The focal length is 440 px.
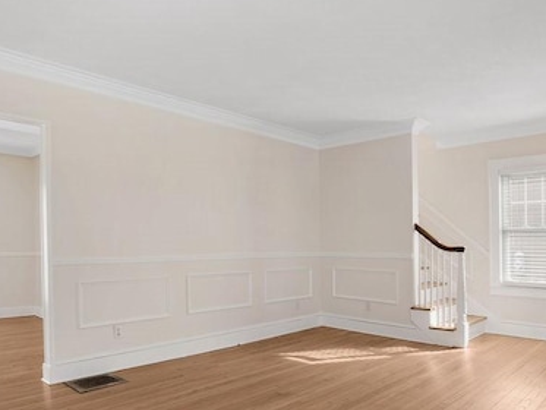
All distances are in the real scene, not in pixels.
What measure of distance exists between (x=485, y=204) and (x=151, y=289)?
14.5ft

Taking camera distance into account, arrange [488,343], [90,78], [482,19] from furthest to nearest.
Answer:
1. [488,343]
2. [90,78]
3. [482,19]

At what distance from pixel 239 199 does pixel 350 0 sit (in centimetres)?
290

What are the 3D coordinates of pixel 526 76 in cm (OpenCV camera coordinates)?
(228, -114, 411)

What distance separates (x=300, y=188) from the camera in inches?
241

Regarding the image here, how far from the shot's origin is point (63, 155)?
151 inches

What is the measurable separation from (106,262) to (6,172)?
15.2 feet

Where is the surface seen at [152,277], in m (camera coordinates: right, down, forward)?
(-1.22, 0.74, 4.37)

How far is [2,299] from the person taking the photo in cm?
712

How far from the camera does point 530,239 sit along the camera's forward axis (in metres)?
5.56

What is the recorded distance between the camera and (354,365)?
13.7 ft

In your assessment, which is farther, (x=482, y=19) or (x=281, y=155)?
(x=281, y=155)

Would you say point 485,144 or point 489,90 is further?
point 485,144

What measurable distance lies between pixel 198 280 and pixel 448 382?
2674 millimetres

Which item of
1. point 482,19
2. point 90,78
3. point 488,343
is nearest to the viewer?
point 482,19

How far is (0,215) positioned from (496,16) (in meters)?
7.50

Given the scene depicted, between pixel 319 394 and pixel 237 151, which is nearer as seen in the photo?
pixel 319 394

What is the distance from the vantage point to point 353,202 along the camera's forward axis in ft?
19.6

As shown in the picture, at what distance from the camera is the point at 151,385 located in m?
3.56

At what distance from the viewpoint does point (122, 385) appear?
3550 mm

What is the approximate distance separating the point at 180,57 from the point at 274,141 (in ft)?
7.68

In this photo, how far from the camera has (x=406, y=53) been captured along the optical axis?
3618 millimetres

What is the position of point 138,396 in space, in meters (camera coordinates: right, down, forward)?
(-1.06, 1.51, 3.31)
